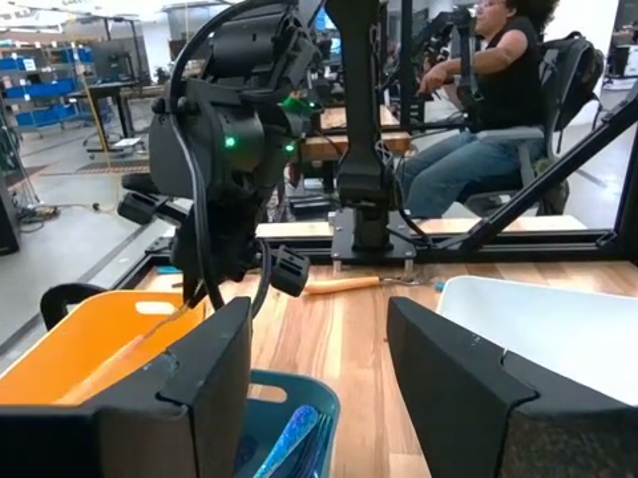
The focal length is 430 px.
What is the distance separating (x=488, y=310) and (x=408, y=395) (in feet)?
1.28

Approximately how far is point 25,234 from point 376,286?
3648 millimetres

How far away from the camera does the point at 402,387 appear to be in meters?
0.10

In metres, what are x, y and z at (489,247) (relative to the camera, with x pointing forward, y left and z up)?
(0.672, -0.257, -0.013)

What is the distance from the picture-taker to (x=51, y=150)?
212.63 inches

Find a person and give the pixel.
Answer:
(496, 93)

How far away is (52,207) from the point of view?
3706 mm

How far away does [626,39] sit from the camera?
5.10 metres

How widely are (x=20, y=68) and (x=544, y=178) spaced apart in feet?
19.07

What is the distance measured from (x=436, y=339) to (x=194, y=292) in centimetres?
34.6

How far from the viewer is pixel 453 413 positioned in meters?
0.08

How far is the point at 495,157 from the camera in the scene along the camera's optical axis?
5.786ft

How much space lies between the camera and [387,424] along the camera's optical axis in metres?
0.39

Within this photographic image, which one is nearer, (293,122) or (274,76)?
(274,76)

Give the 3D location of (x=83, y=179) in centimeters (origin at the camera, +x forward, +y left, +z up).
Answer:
(463.7, 265.3, 66.5)

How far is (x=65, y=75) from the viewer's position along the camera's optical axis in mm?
4957

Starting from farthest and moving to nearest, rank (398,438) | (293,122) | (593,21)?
(593,21) → (398,438) → (293,122)

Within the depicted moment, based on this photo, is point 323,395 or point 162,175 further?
point 323,395
